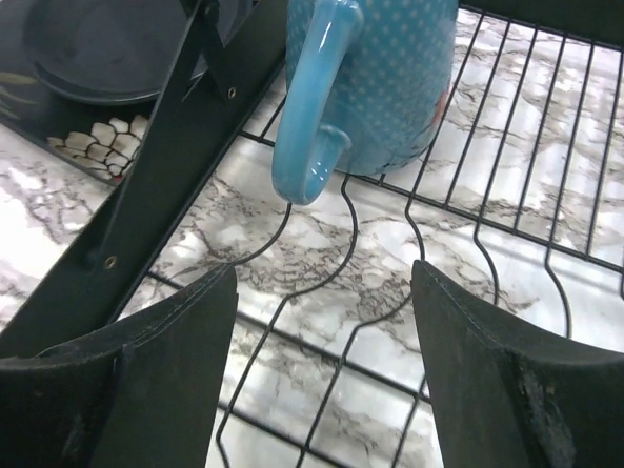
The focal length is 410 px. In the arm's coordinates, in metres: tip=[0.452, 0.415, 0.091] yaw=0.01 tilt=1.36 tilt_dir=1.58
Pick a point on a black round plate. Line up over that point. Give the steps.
Black round plate: pixel (101, 37)
Where the gripper would land: (331, 321)
Offset right in the image ≈ -0.150 m
Offset up in the image ≈ 0.182 m
Image right, in the arm's axes = (cos(yaw), sin(yaw)) = (cos(0.01), sin(0.01)) = (1.000, 0.010)
Image up, in the arm's axes = (-sin(yaw), cos(yaw)) = (-0.010, 1.000)
Move = offset right · image right + offset up · image up = -0.150 · (1.000, 0.010) + 0.182 · (-0.010, 1.000) = (-0.152, 0.180) m
New position = tip + move = (0.452, 0.415) + (-0.152, 0.180) = (0.300, 0.595) m
Length of the move = √((-0.152)² + 0.180²) = 0.236 m
Lined up already (within 0.02 m)? 0.236 ≥ 0.02, so no
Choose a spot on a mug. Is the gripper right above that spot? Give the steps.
Mug: pixel (373, 25)
Where the gripper would land: (331, 321)
Offset right in the image ≈ 0.020 m
Offset up in the image ≈ 0.074 m
Image right, in the arm's axes = (cos(yaw), sin(yaw)) = (cos(0.01), sin(0.01)) = (1.000, 0.010)
Image up, in the arm's axes = (-sin(yaw), cos(yaw)) = (-0.010, 1.000)
Move = offset right · image right + offset up · image up = 0.020 · (1.000, 0.010) + 0.074 · (-0.010, 1.000) = (0.019, 0.074) m
New position = tip + move = (0.452, 0.415) + (0.019, 0.074) = (0.471, 0.489) m
Length of the move = √(0.019² + 0.074²) = 0.076 m
Lined up (within 0.02 m)? 0.076 ≥ 0.02, so no
